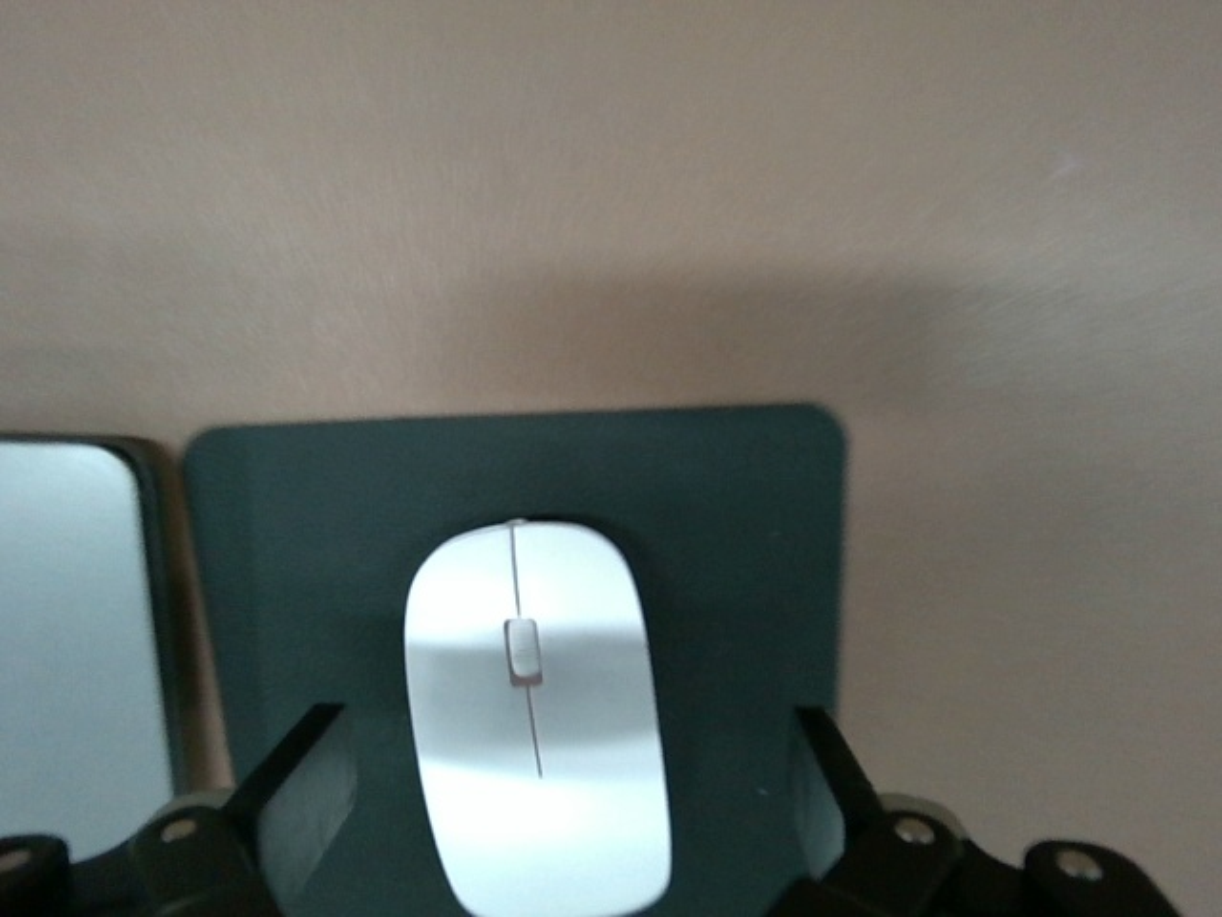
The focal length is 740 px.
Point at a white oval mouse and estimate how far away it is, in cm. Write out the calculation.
Pixel: (539, 717)
Edge pixels: (414, 738), (655, 706)
Span in the image = √((655 - 414)² + (738 - 706)²) = 243 px
True span ≈ 5.7 cm
Depth = focal length · true span / span in the image = 740 · 5.7 / 243 = 17.4 cm
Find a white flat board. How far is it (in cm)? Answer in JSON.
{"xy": [67, 612], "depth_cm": 17.0}
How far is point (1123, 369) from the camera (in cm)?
17.9
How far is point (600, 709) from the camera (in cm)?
17.6
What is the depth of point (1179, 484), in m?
0.186
